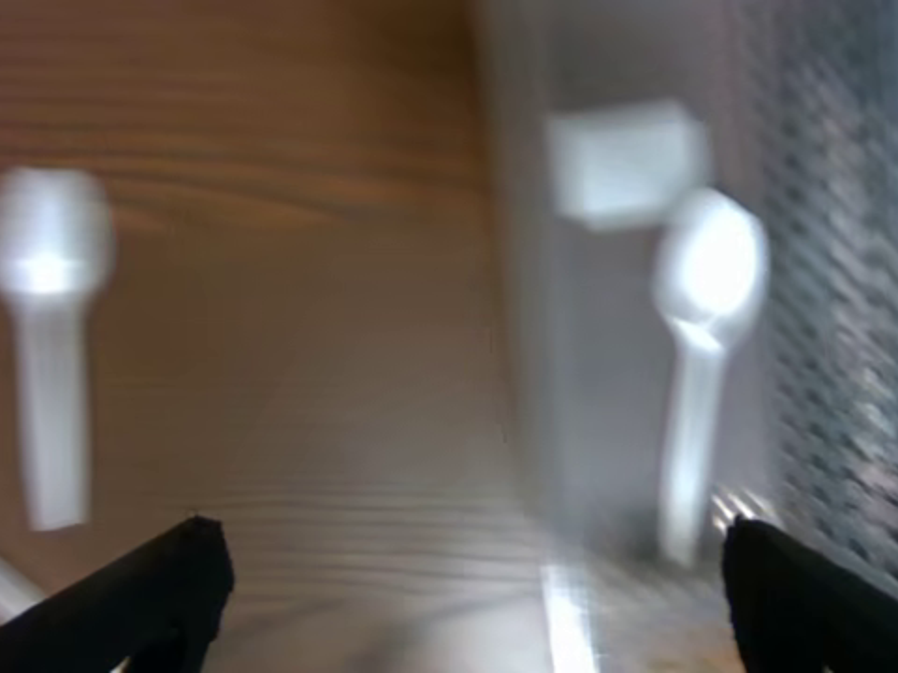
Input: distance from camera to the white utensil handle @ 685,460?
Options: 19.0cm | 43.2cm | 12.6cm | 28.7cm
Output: 28.7cm
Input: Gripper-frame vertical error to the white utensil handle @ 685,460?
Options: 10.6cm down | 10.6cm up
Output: 10.6cm down
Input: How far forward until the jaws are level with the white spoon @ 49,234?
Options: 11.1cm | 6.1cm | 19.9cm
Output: 19.9cm
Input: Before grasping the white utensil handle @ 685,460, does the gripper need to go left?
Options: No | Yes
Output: No
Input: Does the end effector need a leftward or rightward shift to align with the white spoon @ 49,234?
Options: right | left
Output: left
